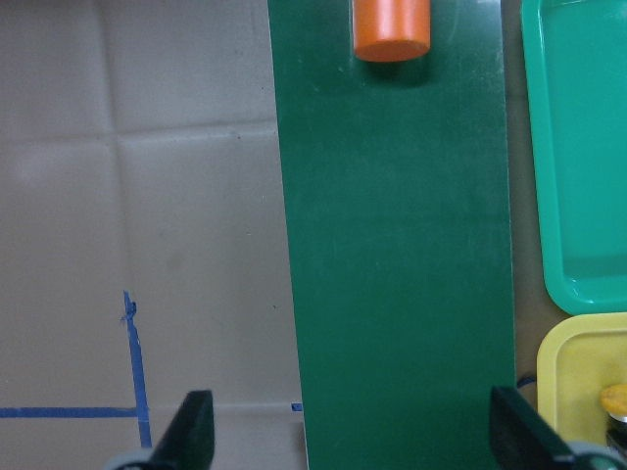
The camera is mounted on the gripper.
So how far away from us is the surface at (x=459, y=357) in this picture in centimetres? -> 30.9cm
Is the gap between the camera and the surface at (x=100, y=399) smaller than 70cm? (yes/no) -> yes
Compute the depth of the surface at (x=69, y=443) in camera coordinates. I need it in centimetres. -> 42.0cm
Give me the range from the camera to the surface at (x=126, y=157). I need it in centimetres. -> 38.8cm
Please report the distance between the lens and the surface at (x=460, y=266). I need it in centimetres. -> 30.2cm
